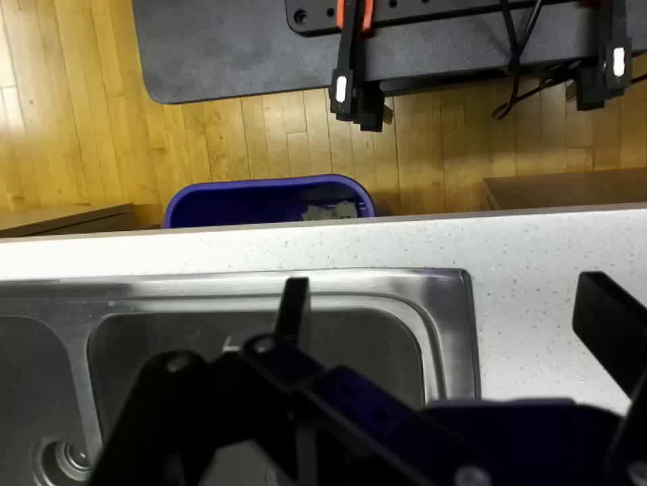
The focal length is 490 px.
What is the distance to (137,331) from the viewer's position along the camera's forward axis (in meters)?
0.55

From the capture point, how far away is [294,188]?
0.86 metres

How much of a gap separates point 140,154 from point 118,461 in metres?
1.50

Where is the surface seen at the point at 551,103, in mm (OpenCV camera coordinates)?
(547, -334, 1148)

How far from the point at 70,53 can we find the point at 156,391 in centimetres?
162.6

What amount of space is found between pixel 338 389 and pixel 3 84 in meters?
1.80

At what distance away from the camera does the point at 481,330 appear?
16.59 inches

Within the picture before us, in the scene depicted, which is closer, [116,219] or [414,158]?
[414,158]

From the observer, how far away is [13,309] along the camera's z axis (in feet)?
1.82

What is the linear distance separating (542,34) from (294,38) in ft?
0.66

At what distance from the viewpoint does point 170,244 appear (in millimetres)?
486

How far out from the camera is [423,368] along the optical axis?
44.4cm

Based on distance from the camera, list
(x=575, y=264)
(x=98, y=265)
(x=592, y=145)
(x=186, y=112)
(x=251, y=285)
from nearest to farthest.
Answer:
(x=575, y=264) → (x=251, y=285) → (x=98, y=265) → (x=592, y=145) → (x=186, y=112)

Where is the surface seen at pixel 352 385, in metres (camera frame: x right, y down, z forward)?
(0.006, 0.027, 0.094)

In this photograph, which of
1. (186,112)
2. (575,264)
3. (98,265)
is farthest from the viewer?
(186,112)

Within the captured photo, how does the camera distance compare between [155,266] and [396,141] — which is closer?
[155,266]

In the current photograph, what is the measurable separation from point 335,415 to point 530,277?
0.36 metres

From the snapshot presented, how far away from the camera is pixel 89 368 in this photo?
1.799 feet

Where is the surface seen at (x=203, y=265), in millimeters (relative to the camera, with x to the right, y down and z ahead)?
(-115, 22, 481)

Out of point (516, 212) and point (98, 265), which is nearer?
point (516, 212)

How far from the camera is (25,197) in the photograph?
1.60m

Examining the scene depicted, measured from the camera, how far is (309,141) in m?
1.33

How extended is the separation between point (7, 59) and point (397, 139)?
1191 mm
